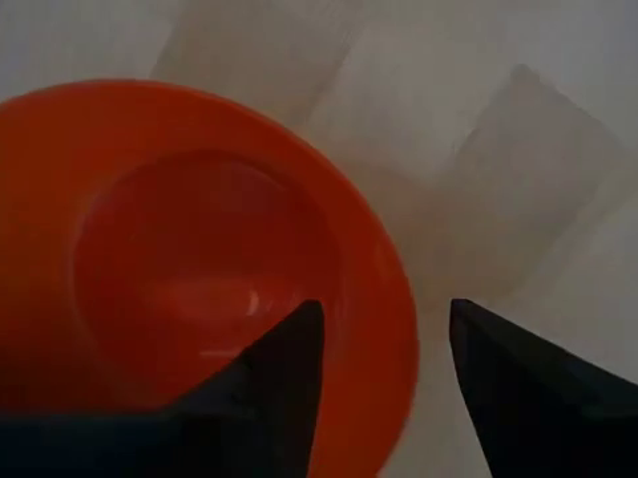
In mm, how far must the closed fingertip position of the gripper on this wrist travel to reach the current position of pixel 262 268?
47

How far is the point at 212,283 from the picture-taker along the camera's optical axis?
0.452 feet

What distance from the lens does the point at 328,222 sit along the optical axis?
0.414 ft

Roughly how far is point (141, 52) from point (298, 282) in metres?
0.082

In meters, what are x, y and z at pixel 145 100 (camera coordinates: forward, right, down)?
(0.114, -0.044, -0.036)

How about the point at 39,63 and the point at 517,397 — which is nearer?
the point at 517,397

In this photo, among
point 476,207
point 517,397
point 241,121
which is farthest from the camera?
point 476,207

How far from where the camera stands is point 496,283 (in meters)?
0.144

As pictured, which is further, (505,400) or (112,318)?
(112,318)

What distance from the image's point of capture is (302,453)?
0.083 meters

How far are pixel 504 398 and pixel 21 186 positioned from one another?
0.126m

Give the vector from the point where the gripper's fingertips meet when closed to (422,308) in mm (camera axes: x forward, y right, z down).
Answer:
(40, 18, 4)

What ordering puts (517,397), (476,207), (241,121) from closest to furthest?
(517,397) → (241,121) → (476,207)

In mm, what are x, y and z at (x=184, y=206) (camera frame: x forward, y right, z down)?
(132, -40, -10)

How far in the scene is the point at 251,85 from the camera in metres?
0.131

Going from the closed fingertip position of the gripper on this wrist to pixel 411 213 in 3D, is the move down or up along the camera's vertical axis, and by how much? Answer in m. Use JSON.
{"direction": "up", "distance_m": 0.029}

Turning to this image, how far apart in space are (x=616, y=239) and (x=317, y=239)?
0.102 meters

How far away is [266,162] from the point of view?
12.4cm

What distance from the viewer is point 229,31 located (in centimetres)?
12.7

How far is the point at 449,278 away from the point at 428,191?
31mm

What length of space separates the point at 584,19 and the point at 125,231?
15.1 centimetres

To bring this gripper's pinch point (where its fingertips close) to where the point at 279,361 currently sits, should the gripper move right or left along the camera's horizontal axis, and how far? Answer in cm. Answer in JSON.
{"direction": "left", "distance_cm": 2.5}

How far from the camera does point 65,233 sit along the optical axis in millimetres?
130

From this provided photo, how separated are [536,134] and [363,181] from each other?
56mm

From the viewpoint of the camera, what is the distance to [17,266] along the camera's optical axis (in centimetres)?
12.5

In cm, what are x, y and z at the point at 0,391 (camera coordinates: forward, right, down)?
(12.3, -8.7, 4.2)

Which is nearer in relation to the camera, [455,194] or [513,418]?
[513,418]
